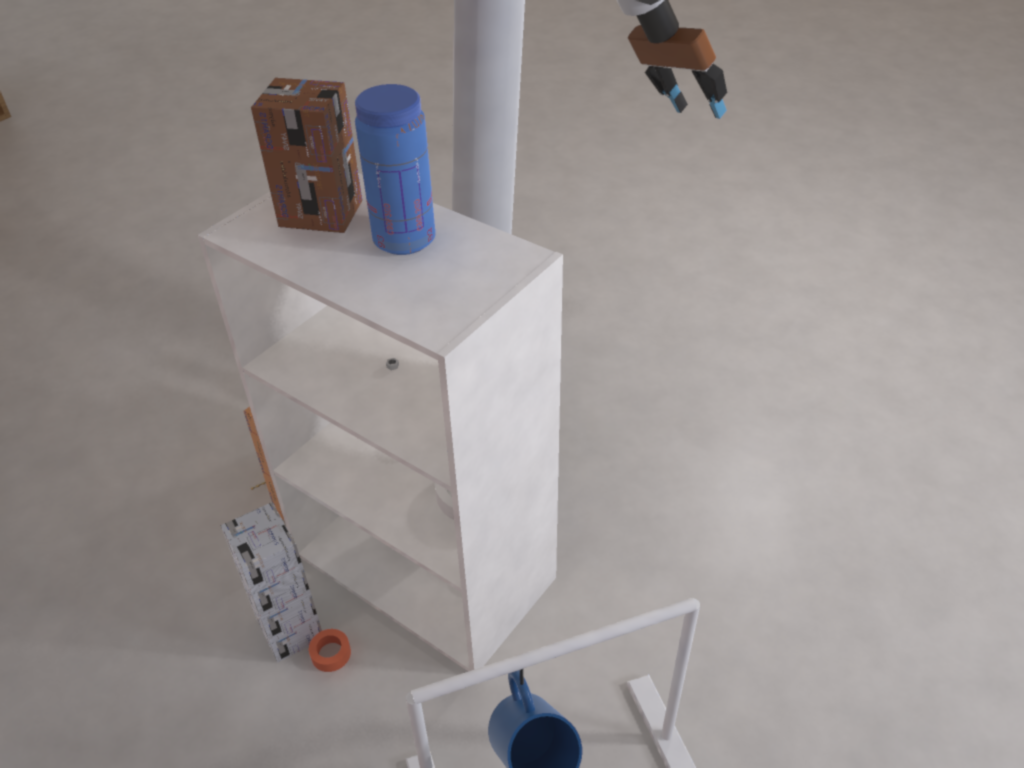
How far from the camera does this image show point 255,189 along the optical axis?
202.5 centimetres

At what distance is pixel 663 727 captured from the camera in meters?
1.085

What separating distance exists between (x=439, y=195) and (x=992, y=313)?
110.7 cm

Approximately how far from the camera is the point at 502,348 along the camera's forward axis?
881mm

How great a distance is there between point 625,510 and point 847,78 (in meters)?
1.537

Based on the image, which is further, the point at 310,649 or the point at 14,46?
the point at 14,46

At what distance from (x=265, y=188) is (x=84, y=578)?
1.014 m

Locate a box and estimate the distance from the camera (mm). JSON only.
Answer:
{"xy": [308, 153], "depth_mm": 881}

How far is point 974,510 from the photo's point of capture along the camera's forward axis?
4.430ft

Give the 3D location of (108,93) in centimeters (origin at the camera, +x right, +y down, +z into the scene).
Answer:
(-103.3, -74.4, 237.4)

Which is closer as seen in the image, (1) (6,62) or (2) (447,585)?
(2) (447,585)

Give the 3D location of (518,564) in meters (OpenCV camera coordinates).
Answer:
(0.008, 0.223, 1.143)

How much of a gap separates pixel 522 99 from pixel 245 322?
145.5 cm

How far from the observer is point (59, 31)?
2.664 metres

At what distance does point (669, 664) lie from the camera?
118.2cm

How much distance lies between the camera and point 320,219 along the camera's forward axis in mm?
933

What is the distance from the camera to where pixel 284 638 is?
1173mm

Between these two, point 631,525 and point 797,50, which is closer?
point 631,525
